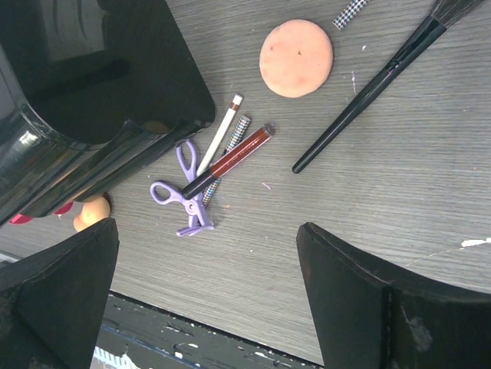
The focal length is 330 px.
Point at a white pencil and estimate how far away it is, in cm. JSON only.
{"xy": [222, 130], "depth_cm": 31.5}
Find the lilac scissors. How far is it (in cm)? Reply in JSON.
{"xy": [199, 223], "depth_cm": 34.8}
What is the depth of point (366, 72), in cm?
24.8
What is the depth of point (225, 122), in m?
0.312
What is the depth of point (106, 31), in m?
0.210
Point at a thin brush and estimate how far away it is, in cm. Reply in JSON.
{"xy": [419, 42], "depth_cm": 22.2}
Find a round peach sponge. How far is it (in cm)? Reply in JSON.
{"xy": [297, 48], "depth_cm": 25.7}
